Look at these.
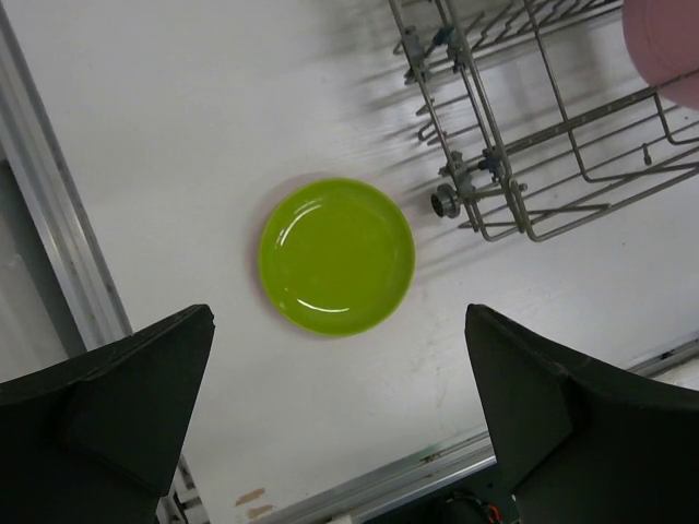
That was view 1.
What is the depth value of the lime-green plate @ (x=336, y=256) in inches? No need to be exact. Roughly 17 in.
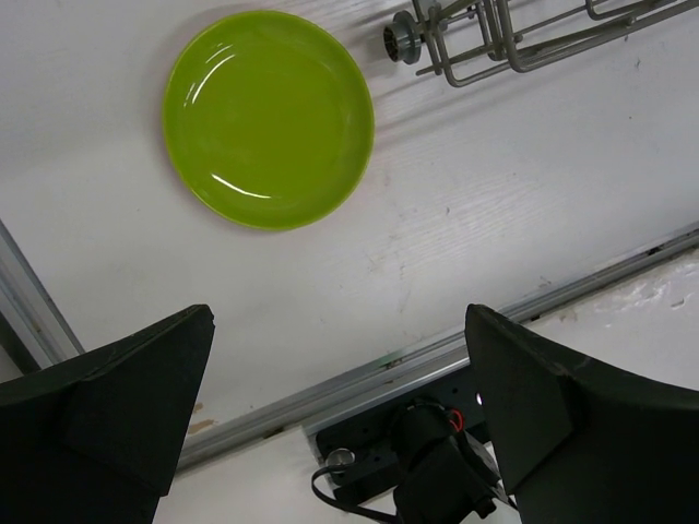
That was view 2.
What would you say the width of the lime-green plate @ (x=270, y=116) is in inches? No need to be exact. Roughly 6 in.
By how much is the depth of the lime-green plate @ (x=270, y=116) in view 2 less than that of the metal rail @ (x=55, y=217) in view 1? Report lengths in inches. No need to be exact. 3 in.
